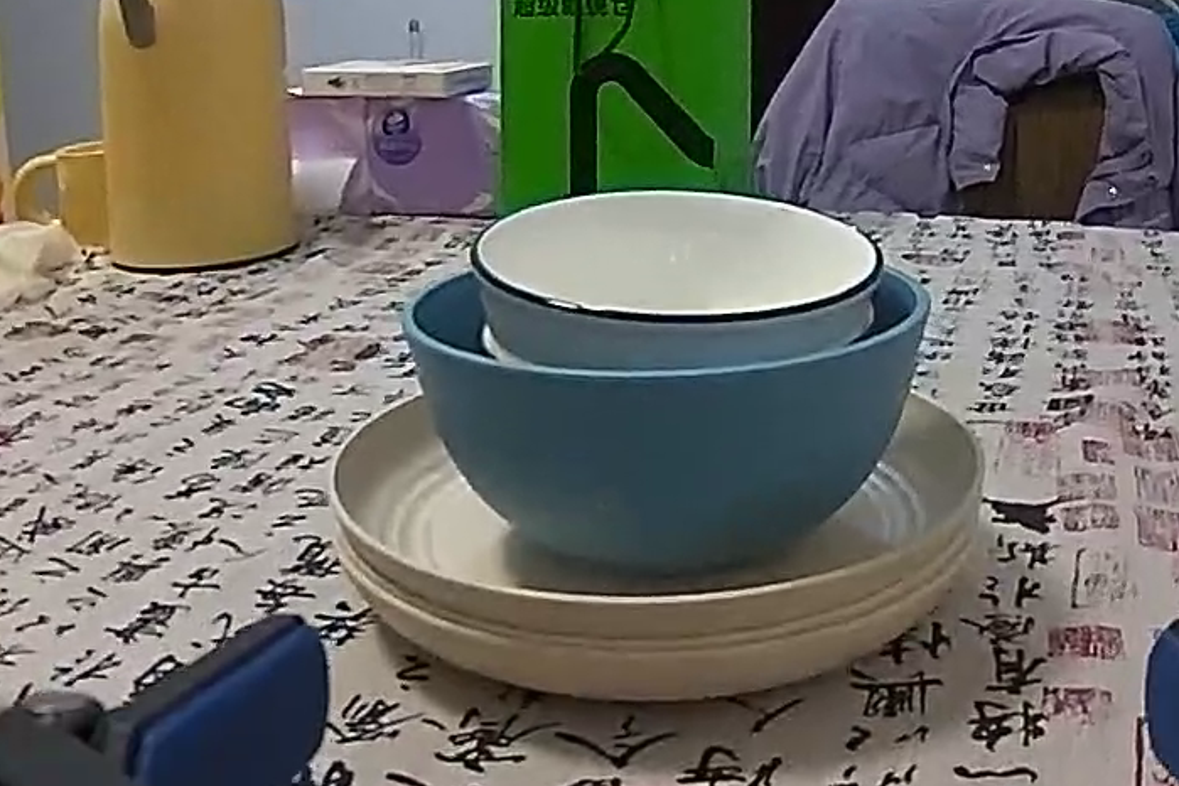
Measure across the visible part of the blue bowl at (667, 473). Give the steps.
Physical size: about 12.6 cm
Edges: (433, 426), (898, 422)
Size in the image = sqrt((898 - 433)^2 + (426 - 422)^2) = 465 px
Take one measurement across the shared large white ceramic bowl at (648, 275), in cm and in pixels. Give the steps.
Physical size: about 11.5 cm
Edges: (478, 279), (874, 279)
Size in the image = 874 - 478 = 396 px
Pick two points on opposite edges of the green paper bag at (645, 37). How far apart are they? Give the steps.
Physical size: about 19.2 cm
Edges: (501, 37), (749, 37)
Size in the image = 749 - 501 = 248 px
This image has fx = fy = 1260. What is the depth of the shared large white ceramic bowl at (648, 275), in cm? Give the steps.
Depth = focal length * physical size / size in the image = 1260 * 11.5 / 396 = 36.6 cm
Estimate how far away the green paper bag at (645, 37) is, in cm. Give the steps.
Depth = focal length * physical size / size in the image = 1260 * 19.2 / 248 = 97.5 cm
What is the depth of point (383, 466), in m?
0.405
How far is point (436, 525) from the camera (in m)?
0.389
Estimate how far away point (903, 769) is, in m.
0.299
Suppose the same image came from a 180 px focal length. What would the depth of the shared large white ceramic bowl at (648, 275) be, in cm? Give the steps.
Depth = focal length * physical size / size in the image = 180 * 11.5 / 396 = 5.2 cm
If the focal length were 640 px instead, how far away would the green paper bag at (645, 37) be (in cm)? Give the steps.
Depth = focal length * physical size / size in the image = 640 * 19.2 / 248 = 49.5 cm
